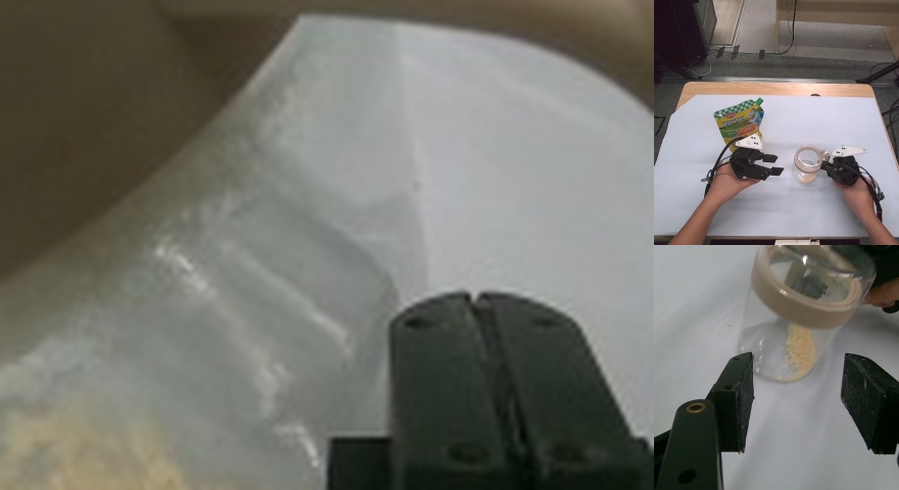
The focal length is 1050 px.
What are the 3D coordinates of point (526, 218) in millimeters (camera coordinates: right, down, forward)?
(27, -3, 140)

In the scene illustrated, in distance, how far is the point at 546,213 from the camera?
13.9 centimetres

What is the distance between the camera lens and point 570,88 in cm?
15.1

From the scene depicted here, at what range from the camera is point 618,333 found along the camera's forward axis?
0.382 feet

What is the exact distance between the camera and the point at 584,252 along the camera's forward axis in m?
0.135

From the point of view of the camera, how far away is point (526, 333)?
0.096m

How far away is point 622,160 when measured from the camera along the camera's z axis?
142 mm

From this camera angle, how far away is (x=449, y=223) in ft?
0.443

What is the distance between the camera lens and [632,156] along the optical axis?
0.467ft

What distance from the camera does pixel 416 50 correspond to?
0.159m

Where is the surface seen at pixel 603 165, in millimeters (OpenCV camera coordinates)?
(38, -11, 142)
